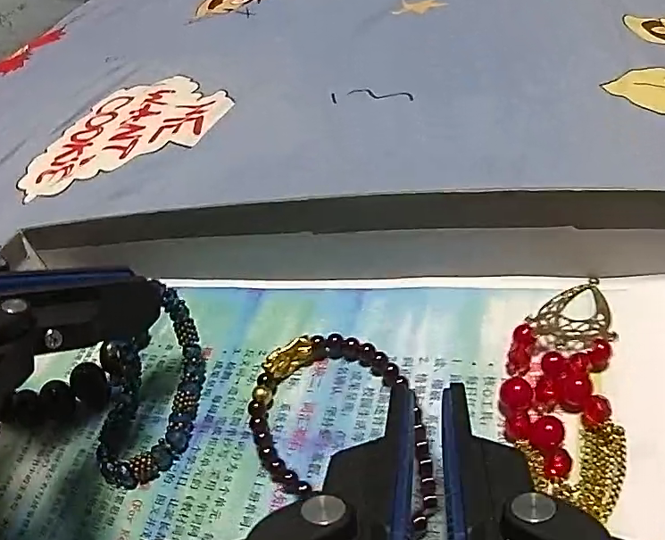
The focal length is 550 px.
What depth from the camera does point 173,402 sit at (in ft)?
0.58

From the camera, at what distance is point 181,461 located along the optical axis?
15.9cm

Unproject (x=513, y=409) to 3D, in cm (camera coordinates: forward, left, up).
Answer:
(14.1, -4.9, -3.8)

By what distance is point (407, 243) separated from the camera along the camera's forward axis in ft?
0.60

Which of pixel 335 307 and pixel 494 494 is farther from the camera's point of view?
pixel 335 307

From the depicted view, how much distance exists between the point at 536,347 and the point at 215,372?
10.5cm

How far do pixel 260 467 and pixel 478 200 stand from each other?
10.5 cm

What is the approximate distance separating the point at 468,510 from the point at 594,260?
0.11 meters

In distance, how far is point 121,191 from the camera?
0.30 meters

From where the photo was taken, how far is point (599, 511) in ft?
0.37

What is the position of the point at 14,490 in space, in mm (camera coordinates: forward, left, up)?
(162, 117, -77)

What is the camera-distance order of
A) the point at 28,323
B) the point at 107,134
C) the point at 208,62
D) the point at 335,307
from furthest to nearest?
the point at 208,62 → the point at 107,134 → the point at 335,307 → the point at 28,323

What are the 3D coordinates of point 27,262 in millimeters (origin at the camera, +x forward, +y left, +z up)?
(243, 153, 3)

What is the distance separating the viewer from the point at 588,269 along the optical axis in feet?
0.54

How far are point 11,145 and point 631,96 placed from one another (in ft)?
1.51

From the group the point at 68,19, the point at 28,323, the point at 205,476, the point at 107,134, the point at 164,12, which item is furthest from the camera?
the point at 68,19

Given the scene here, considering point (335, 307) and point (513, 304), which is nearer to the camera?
point (513, 304)

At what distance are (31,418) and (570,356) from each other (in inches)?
7.41

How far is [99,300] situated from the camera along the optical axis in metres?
0.15

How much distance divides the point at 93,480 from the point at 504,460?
5.31 inches

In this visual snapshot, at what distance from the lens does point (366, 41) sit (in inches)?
15.39

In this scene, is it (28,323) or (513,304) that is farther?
(513,304)

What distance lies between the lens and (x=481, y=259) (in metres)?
0.18
